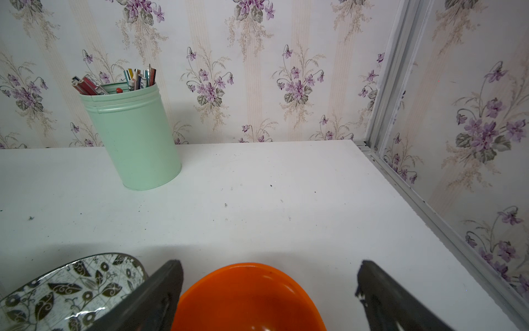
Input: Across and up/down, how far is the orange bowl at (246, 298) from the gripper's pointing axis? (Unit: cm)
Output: Left 1.7cm, then down 7.6cm
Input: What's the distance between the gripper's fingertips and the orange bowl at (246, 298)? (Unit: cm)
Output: Approximately 8.4cm
